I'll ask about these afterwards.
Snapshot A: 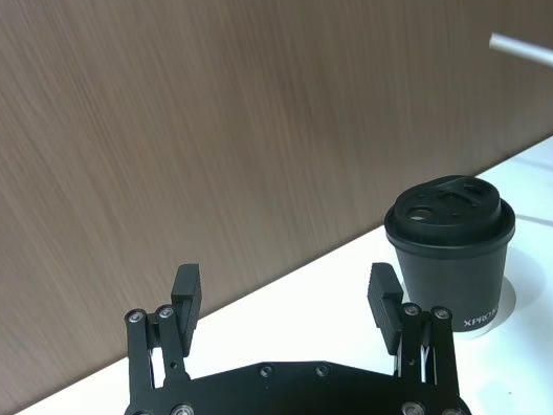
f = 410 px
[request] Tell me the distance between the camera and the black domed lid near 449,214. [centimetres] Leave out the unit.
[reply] 28.3
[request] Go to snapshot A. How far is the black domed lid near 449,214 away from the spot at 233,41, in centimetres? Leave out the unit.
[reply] 22.6
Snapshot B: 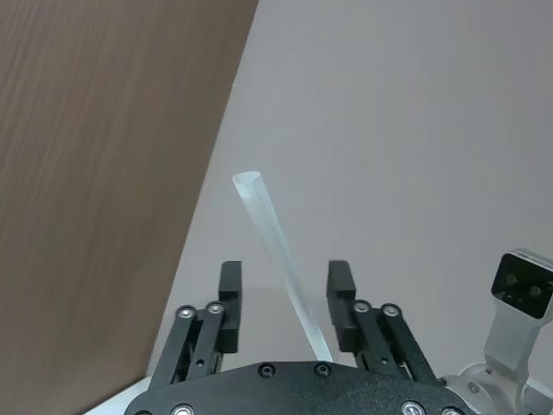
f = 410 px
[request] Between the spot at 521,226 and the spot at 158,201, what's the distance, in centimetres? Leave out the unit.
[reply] 58.7
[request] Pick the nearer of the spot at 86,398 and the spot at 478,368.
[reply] spot at 478,368
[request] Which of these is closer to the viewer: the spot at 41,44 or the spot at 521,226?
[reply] spot at 41,44
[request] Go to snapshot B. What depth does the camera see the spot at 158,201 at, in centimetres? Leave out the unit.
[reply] 66.2
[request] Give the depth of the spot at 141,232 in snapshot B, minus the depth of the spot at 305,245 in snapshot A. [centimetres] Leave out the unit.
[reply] 18.4
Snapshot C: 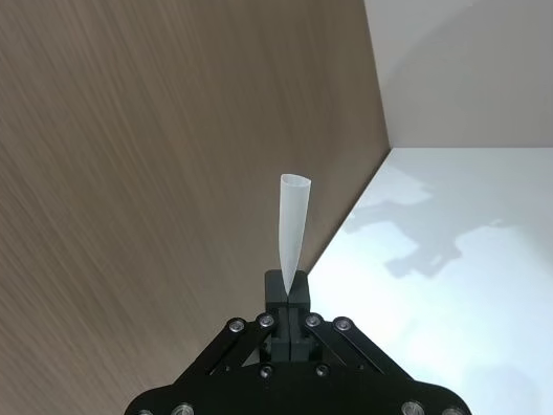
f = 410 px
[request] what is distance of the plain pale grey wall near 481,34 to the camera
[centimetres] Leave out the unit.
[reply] 58.0
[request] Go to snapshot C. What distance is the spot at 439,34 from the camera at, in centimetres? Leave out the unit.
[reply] 60.7
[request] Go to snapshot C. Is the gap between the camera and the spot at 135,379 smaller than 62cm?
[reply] yep
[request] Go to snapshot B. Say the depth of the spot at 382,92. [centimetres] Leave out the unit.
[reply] 72.7
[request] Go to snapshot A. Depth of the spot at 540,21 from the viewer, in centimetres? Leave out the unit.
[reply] 50.0
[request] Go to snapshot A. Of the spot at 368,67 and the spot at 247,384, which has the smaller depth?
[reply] spot at 247,384
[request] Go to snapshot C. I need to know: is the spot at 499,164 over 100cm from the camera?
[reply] nope
